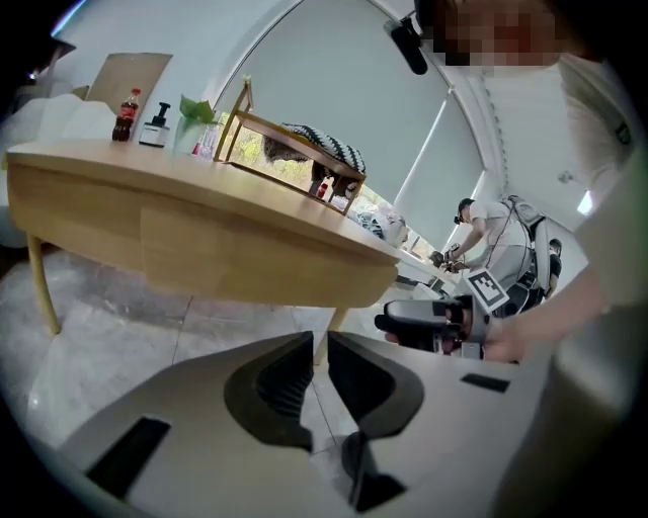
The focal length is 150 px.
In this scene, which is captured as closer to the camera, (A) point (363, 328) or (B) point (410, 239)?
(A) point (363, 328)

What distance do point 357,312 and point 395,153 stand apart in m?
1.429

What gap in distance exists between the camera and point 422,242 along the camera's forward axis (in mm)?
2044

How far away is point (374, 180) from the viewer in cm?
127.4

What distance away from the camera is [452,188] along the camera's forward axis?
65.12 inches

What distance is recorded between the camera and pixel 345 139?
1012 mm

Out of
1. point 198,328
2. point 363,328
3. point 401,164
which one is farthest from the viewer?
point 401,164

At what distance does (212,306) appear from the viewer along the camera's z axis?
1.616 ft

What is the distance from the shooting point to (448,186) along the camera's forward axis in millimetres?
1612

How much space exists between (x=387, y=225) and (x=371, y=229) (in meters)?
0.161

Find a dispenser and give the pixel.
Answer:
(155, 128)

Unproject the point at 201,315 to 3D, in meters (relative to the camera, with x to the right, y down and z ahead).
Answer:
(-0.424, 0.208, 0.437)

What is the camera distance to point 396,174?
1308 millimetres

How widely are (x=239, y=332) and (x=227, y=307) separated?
0.126m

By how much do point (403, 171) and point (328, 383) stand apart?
69.59 inches

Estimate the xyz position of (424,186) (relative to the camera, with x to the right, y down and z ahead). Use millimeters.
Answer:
(1197, -819, 1491)

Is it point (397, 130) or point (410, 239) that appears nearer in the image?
point (397, 130)

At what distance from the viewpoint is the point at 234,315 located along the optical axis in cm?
51.3
